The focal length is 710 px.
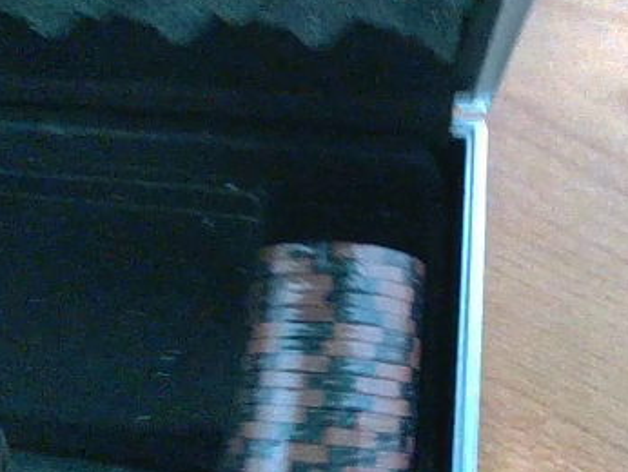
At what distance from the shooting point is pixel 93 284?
0.191 m

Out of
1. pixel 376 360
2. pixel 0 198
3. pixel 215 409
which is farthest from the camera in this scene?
pixel 0 198

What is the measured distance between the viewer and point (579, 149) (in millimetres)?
200

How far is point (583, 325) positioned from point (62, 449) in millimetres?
135

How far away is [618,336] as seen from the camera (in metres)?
0.185

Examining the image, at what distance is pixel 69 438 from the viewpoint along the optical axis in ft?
0.591

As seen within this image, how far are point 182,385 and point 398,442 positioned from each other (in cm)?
6.0

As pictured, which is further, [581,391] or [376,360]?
[581,391]

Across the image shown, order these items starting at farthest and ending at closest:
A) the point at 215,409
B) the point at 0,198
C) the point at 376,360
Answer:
the point at 0,198 > the point at 215,409 > the point at 376,360

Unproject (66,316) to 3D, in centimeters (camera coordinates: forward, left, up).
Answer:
(19.0, 6.5, -2.1)

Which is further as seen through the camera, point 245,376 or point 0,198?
point 0,198

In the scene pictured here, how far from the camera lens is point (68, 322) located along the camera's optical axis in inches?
7.45

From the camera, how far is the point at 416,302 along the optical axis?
15.7cm

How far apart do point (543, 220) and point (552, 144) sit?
0.91 inches

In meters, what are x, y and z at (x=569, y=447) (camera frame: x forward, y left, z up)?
(0.179, -0.063, -0.051)

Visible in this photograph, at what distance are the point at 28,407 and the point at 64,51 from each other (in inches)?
3.54

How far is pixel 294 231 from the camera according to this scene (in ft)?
0.584

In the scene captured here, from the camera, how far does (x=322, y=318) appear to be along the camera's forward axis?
15.1 centimetres

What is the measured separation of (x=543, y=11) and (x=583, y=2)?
0.042ft

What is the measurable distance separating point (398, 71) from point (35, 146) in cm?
9.7

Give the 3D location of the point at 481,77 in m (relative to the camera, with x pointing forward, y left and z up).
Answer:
(0.142, -0.034, 0.032)

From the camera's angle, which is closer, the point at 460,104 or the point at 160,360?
the point at 460,104

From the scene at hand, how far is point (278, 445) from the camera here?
0.479 ft
